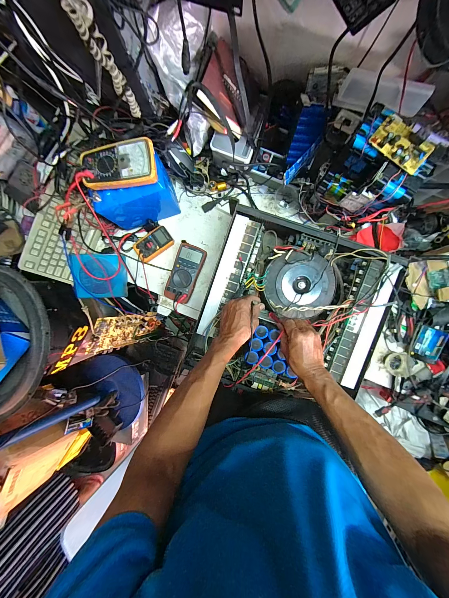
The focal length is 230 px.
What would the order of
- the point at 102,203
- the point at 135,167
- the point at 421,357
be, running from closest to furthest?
the point at 135,167, the point at 102,203, the point at 421,357

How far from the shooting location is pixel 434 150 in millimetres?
384

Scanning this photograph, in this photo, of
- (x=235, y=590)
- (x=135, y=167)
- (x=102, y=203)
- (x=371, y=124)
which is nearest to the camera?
(x=235, y=590)

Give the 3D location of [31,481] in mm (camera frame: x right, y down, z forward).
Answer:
(-692, 655, 821)

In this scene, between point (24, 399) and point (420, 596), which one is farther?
point (24, 399)

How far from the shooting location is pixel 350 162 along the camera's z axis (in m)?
0.455

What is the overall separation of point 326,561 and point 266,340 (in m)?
0.408

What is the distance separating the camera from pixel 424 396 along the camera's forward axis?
2.092 ft

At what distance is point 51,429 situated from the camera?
0.816m

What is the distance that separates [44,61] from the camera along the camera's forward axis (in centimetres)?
45.3

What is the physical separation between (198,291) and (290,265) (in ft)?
0.955

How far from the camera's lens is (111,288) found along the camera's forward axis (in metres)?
0.690

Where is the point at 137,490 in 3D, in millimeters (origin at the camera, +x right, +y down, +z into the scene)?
(-108, 237, 283)

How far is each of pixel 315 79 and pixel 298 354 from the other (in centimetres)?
57.8

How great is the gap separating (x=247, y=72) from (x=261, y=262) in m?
0.437

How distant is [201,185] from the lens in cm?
68.6

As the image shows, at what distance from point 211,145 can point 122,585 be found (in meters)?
0.764

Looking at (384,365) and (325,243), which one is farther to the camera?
(384,365)

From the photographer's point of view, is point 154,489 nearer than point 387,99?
Yes

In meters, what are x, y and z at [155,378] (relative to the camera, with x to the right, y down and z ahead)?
(-0.326, 0.376, 1.073)

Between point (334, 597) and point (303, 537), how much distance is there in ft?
0.143

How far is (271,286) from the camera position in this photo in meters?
0.573

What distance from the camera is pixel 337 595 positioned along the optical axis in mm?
171
